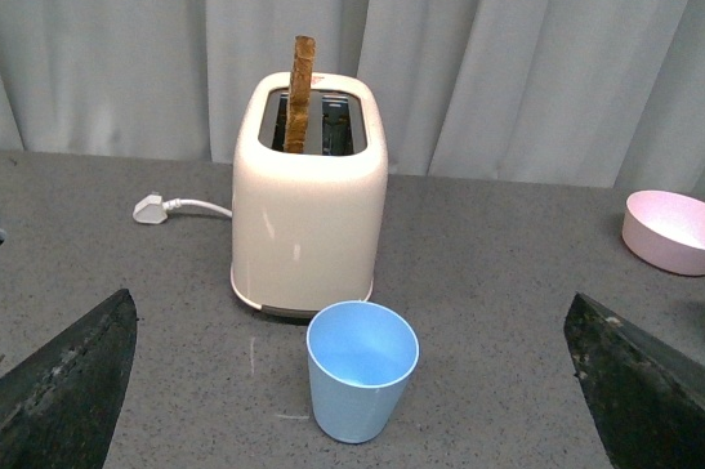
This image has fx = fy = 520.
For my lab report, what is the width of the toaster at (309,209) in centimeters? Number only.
12
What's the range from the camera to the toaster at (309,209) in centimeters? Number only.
41
